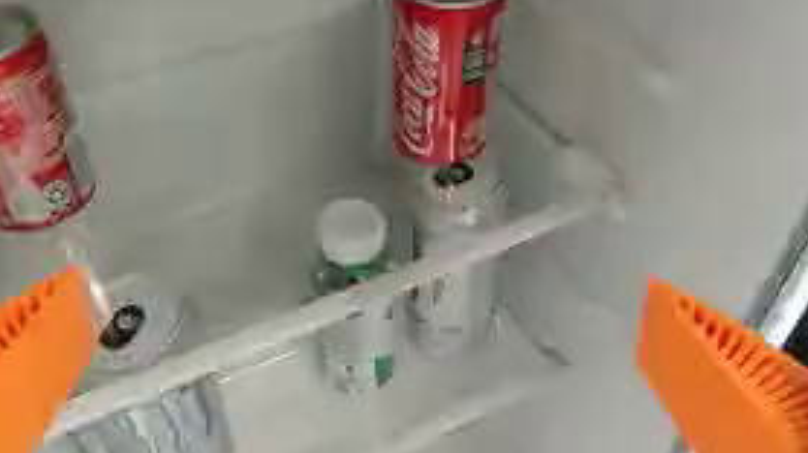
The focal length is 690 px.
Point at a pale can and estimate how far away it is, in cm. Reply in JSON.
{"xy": [451, 1], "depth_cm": 33.4}
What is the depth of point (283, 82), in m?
0.55
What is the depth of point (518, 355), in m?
0.51
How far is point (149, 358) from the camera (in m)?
0.33
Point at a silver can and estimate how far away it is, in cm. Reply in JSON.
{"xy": [457, 198], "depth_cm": 40.6}
